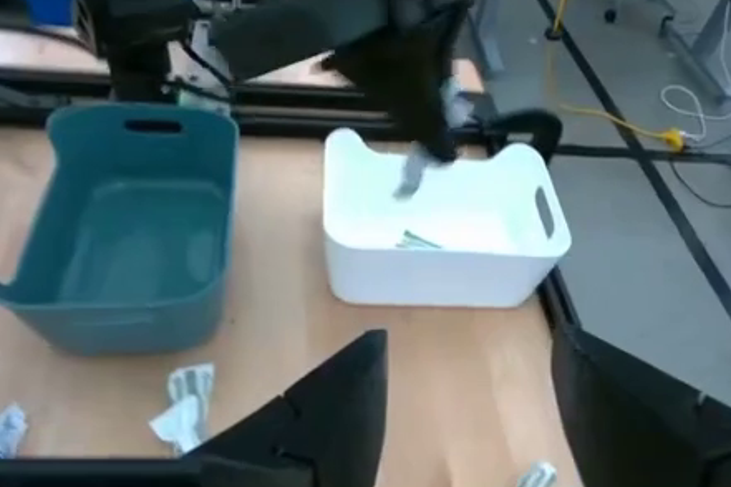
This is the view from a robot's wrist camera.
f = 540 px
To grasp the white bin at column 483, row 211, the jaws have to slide right.
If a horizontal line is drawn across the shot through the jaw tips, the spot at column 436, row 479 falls below it.
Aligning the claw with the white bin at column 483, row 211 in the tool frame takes 6 cm to the right and 9 cm down.
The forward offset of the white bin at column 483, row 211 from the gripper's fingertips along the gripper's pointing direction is 42 cm.
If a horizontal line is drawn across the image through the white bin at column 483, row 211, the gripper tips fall below it.
